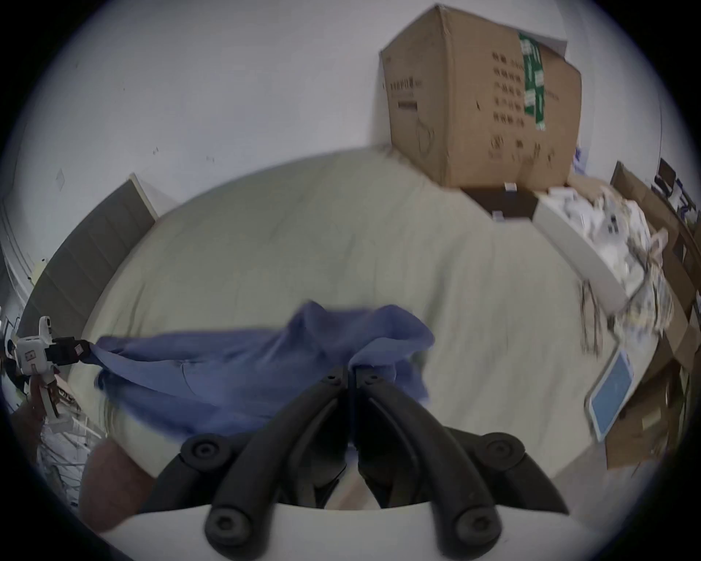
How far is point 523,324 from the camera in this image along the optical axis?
8.08 inches

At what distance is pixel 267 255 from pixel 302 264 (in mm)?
84

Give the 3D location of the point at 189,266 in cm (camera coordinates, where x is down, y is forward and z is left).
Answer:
(-3.4, 40.1, 38.6)

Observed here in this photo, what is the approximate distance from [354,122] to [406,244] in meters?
0.835

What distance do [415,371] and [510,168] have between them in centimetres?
59.6

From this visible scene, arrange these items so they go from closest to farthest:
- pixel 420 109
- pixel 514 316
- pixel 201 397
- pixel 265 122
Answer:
pixel 201 397
pixel 514 316
pixel 420 109
pixel 265 122

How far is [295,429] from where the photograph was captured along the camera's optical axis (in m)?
0.055

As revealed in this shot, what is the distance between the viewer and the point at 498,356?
7.43 inches

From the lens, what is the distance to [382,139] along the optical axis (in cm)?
86.6

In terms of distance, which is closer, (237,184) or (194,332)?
(194,332)

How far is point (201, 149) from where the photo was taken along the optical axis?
753 millimetres

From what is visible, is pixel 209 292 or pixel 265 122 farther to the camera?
pixel 265 122

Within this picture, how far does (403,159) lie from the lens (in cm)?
66.4

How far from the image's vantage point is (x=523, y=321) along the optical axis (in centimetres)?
20.7

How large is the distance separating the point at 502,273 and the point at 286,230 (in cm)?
41.1

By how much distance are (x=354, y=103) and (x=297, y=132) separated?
306mm

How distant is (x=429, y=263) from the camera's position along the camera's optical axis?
298 mm

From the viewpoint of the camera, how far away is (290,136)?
812 mm

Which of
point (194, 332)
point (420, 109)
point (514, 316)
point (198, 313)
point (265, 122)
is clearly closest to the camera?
point (514, 316)

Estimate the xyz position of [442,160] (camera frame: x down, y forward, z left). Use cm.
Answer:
(-30.7, 43.8, -23.5)

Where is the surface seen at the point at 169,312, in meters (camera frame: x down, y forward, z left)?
(0.064, 0.310, 0.363)

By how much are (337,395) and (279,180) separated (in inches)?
30.75
